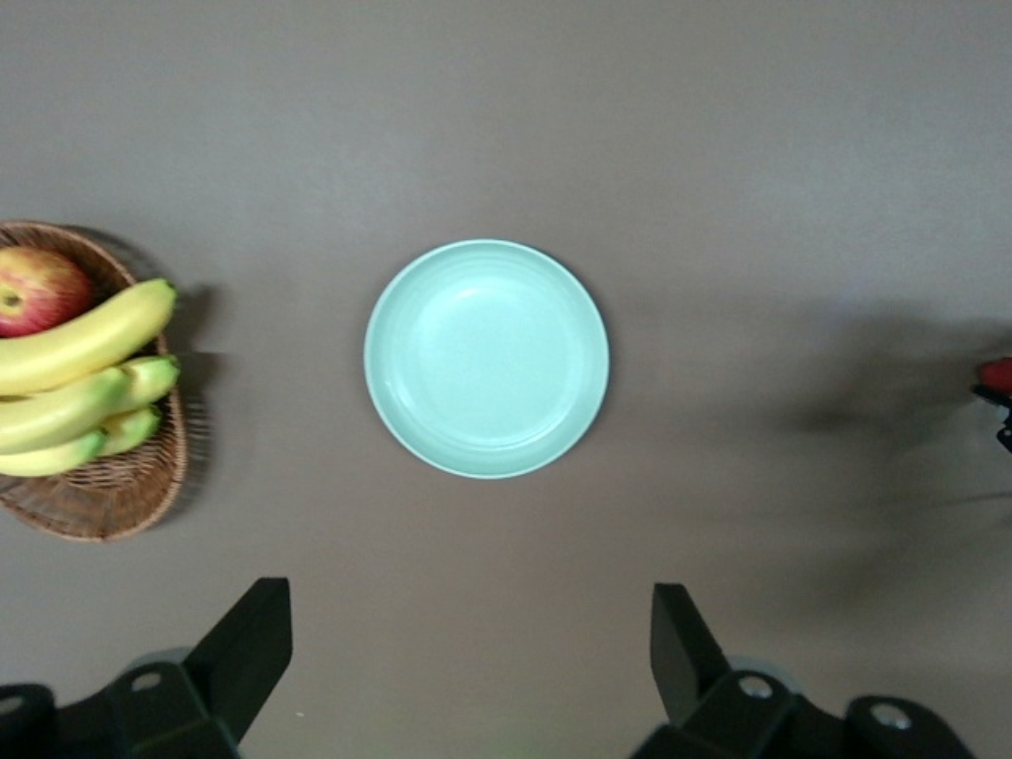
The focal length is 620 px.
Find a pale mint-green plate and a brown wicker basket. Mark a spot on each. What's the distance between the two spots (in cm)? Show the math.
Pale mint-green plate: at (486, 340), depth ≈ 51.8 cm
Brown wicker basket: at (114, 497), depth ≈ 55.6 cm
Offset in the image plane ≈ 37.0 cm
Depth offset = 55.6 − 51.8 = 3.8 cm
Total distance = √(offset in the image plane² + depth offset²) = √(37.0² + 3.8²) = 37.2 cm
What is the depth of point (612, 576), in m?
0.568
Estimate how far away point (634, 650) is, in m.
0.587
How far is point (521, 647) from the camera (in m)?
0.591
